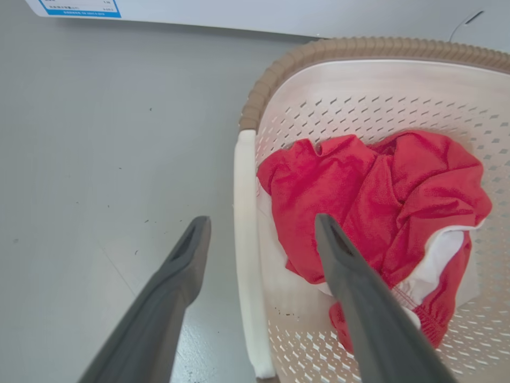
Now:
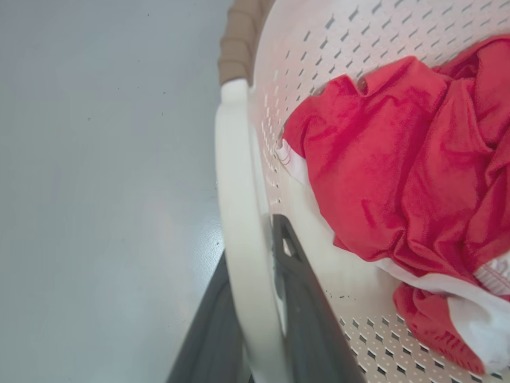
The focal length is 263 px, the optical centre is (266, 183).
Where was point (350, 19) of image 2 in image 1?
[316, 104]
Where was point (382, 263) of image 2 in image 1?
[322, 286]
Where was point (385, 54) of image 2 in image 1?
[336, 130]
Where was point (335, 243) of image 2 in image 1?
[287, 266]
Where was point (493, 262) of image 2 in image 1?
[400, 284]
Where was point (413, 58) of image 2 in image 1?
[354, 136]
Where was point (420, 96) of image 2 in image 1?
[357, 162]
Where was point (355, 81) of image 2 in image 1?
[314, 144]
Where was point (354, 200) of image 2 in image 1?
[305, 232]
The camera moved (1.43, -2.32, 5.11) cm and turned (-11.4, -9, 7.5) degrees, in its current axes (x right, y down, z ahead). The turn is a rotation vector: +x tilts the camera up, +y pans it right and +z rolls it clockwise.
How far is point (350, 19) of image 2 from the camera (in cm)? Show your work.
In image 1: (316, 104)
Lens distortion: small
Without the rotation = (316, 104) rotated by (11.4, 9, -7.5) degrees = (351, 28)
Shift in y = 28 - 19 = 9 px, too small to triangulate
Estimated depth ~ 13.3 cm
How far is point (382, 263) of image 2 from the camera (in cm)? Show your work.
In image 1: (322, 286)
Lens distortion: small
Without the rotation = (322, 286) rotated by (11.4, 9, -7.5) degrees = (373, 222)
Shift in y = 222 - 263 = -41 px
Pixels from centre = 222 - 183 = 39 px
Depth = (focal length * move down - pixels from centre * move ahead) / shift = (263 * (-2.32) - 39 * 5.11) / (-41) = (-610.16 - 199.29) / (-41) = -809.45 / (-41) = 19.7 cm
